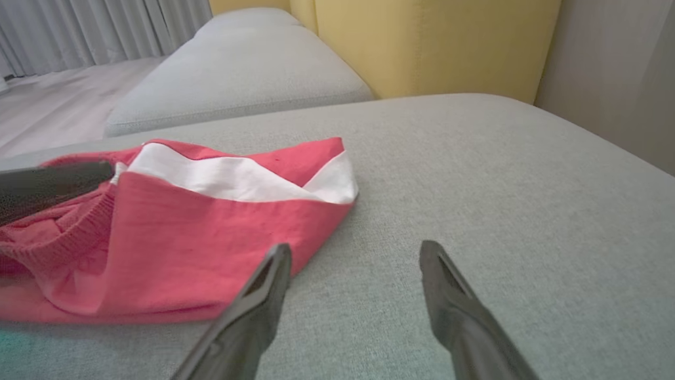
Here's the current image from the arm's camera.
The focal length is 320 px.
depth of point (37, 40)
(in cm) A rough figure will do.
Roughly 310 centimetres from the viewpoint.

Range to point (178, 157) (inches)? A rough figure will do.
The camera is 9 inches from point (178, 157).

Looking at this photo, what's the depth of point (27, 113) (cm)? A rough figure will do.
The depth is 205 centimetres.

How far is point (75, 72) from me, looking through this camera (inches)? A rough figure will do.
120 inches, roughly.

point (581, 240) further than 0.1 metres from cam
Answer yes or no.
Yes

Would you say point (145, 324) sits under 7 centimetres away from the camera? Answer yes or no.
No

